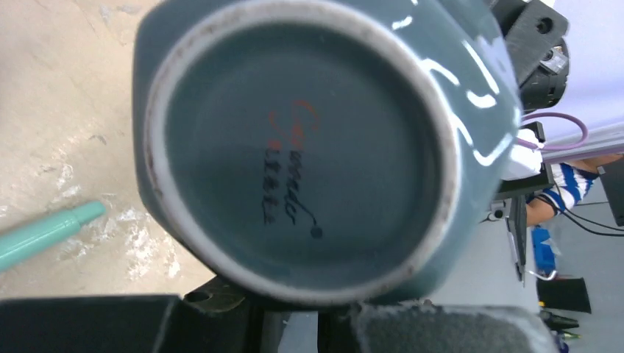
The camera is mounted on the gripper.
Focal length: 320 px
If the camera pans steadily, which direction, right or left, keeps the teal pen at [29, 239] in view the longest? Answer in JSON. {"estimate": "left"}
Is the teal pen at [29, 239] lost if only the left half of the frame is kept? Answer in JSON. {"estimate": "no"}
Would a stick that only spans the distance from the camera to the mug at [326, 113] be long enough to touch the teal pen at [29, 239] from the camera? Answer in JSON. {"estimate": "no"}
